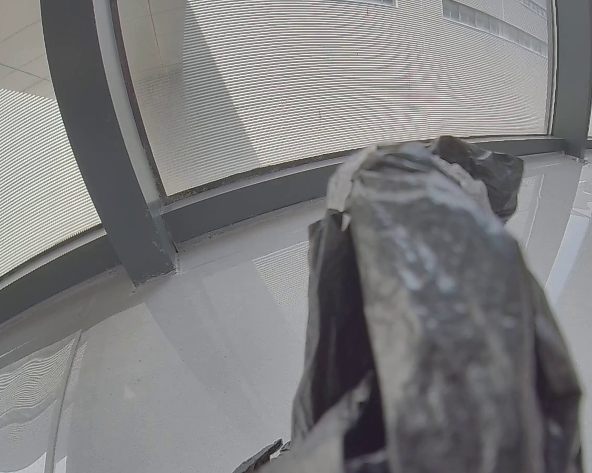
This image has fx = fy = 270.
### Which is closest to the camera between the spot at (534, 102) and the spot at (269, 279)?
the spot at (269, 279)

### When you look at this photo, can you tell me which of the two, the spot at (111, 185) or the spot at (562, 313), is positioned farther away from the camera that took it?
the spot at (111, 185)

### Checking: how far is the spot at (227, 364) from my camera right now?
~7.9 inches

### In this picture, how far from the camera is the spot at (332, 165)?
~19.8 inches

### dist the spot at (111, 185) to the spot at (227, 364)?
~10.3 inches

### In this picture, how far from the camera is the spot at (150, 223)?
~13.4 inches

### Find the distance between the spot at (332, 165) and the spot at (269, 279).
~11.3 inches

